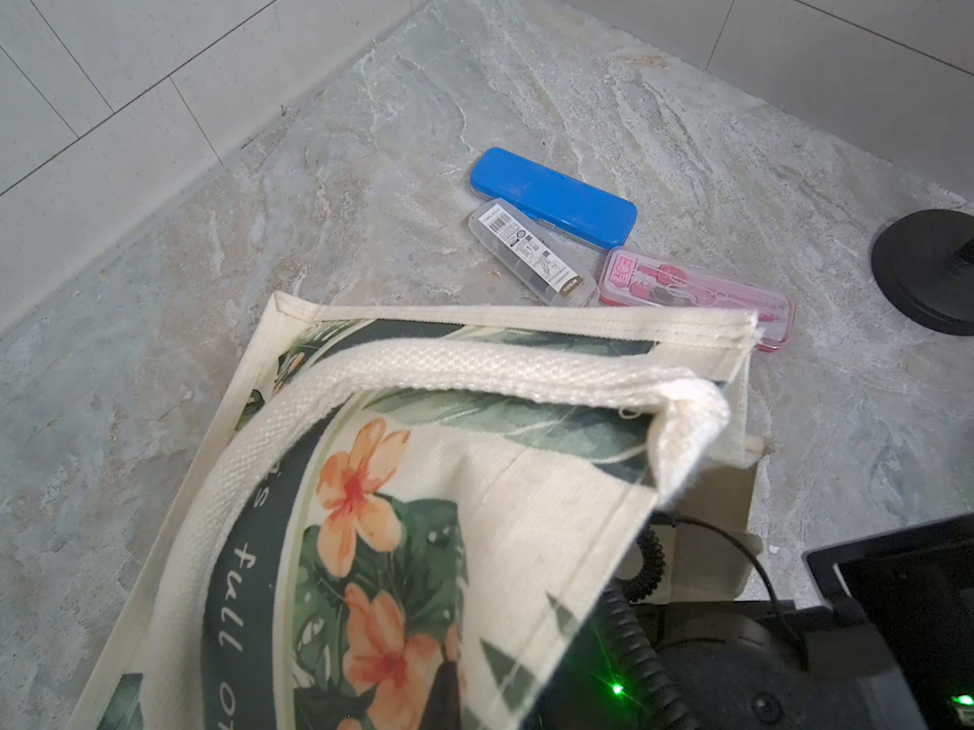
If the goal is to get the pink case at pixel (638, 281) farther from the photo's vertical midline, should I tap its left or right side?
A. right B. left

B

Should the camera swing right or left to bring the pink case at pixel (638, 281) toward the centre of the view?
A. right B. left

A

